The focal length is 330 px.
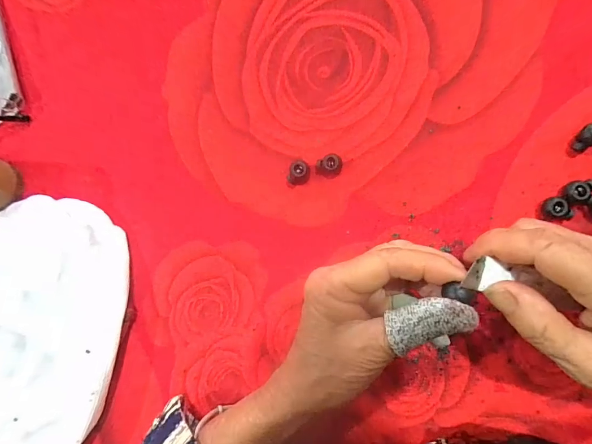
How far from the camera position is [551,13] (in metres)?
0.213

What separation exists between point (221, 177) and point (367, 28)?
163 millimetres

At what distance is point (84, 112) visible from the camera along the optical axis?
317mm

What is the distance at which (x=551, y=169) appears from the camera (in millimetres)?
212

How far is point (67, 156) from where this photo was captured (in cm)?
31.5

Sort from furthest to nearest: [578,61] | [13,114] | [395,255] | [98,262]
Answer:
1. [13,114]
2. [98,262]
3. [578,61]
4. [395,255]

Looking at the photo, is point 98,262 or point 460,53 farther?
point 98,262

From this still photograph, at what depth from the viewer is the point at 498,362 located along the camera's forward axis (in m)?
0.218

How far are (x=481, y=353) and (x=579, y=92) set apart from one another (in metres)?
0.195

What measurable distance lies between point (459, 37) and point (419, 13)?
35mm

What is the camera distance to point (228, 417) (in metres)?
0.222

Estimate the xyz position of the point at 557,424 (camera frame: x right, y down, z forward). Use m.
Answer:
(0.174, 0.135, 0.202)

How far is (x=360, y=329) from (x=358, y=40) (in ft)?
0.694

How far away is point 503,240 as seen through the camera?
0.513 feet

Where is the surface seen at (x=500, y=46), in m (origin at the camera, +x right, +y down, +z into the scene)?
(0.148, -0.127, 0.223)

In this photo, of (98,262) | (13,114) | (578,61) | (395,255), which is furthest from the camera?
(13,114)

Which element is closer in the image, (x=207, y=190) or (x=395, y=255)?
(x=395, y=255)

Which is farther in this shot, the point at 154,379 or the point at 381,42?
the point at 154,379

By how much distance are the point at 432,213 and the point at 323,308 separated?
11.7 cm

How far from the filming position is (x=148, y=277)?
293mm

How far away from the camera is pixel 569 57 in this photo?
210 millimetres

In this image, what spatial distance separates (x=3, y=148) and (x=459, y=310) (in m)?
0.399

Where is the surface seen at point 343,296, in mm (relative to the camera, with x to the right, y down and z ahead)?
(26, 41, 178)
